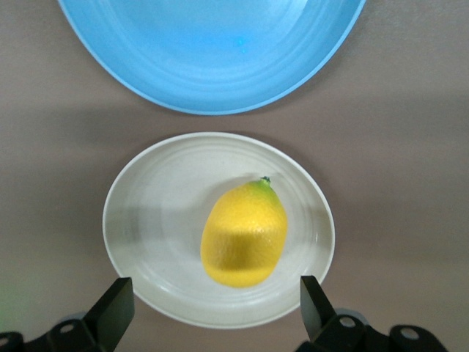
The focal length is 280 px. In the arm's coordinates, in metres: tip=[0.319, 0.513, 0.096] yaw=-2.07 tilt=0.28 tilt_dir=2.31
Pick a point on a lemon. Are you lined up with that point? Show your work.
Lemon: pixel (245, 230)
Where the gripper would land: (225, 242)
Gap right in the image ≈ 0.014 m
Gap up in the image ≈ 0.009 m
Image right, in the arm's axes = (cos(yaw), sin(yaw)) = (cos(-2.07), sin(-2.07)) = (-0.479, -0.878)
Image up, in the arm's axes = (-sin(yaw), cos(yaw)) = (0.878, -0.479)
Move = gap right × image right + gap up × image up = 0.014 × (-0.479, -0.878) + 0.009 × (0.878, -0.479) = (0.001, -0.017) m
New position = tip + move = (0.319, 0.513) + (0.001, -0.017) = (0.320, 0.496) m
Distance to move = √(0.001² + (-0.017)²) = 0.017 m
Lined up (within 0.02 m)? 0.017 < 0.02, so yes
